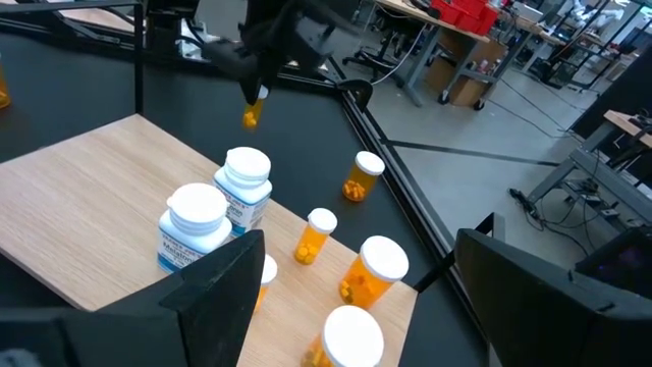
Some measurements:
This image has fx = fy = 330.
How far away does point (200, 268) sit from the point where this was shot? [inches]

3.0 inches.

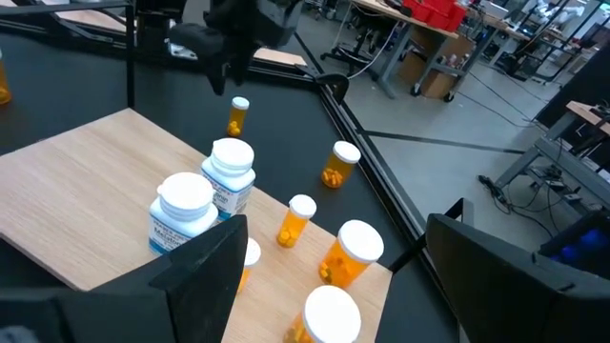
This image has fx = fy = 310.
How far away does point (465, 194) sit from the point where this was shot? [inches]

93.3 inches.

